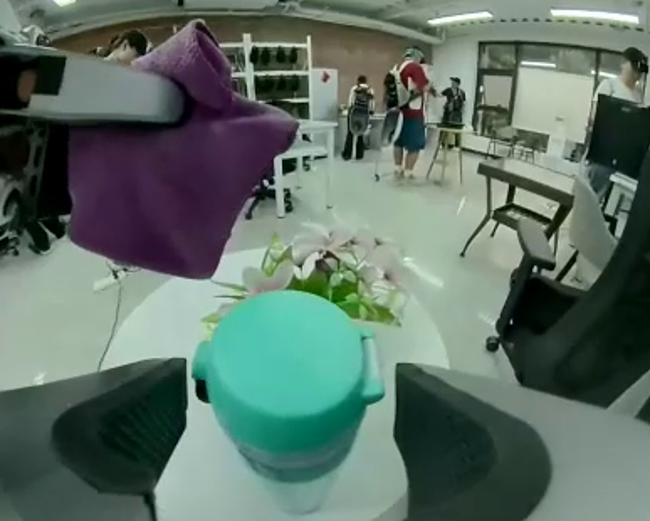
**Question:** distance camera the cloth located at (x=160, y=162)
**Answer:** 0.108 metres

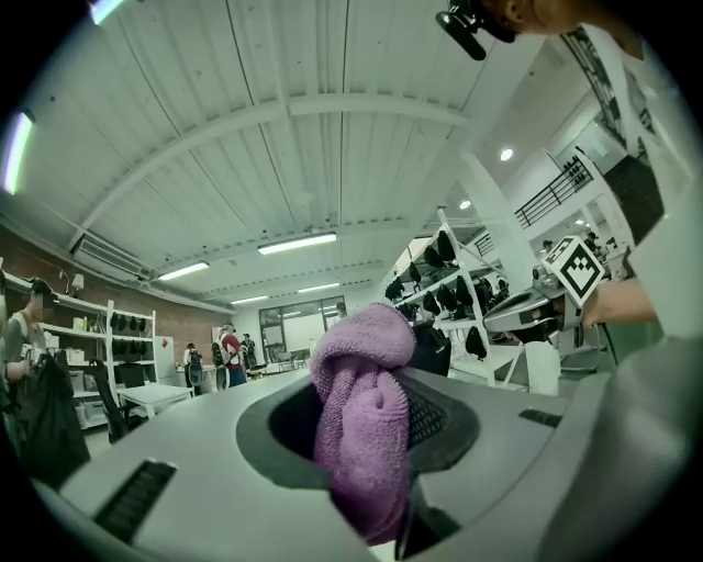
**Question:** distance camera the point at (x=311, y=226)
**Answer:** 2.079 metres

